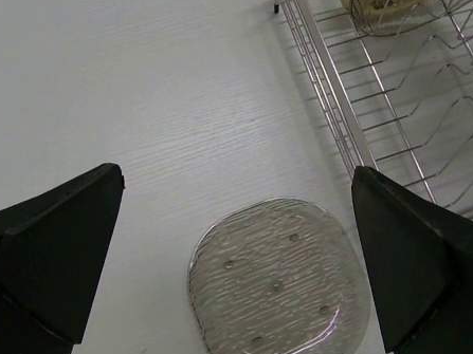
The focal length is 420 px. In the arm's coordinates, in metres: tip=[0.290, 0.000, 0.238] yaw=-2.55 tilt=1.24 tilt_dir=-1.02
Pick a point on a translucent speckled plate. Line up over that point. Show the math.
Translucent speckled plate: at (279, 293)
Spot straight below the gripper: (212, 236)
Offset right in the picture ≈ 0.059 m
Offset up in the picture ≈ -0.047 m
Picture right, in the arm's axes = (cos(yaw), sin(yaw)) = (cos(-2.55), sin(-2.55)) = (-0.830, -0.558)
Picture up, in the arm's axes = (-sin(yaw), cos(yaw)) = (0.558, -0.830)
Move = offset right × picture right + offset up × picture up = 0.059 × (-0.830, -0.558) + (-0.047) × (0.558, -0.830) = (-0.075, 0.006) m
Goal = tip + move = (0.290, 0.000) + (-0.075, 0.006) = (0.215, 0.006) m
Length of the move = √((-0.075)² + 0.006²) = 0.075 m
Lined up to begin with (within 0.02 m)? 0.075 ≥ 0.02, so no
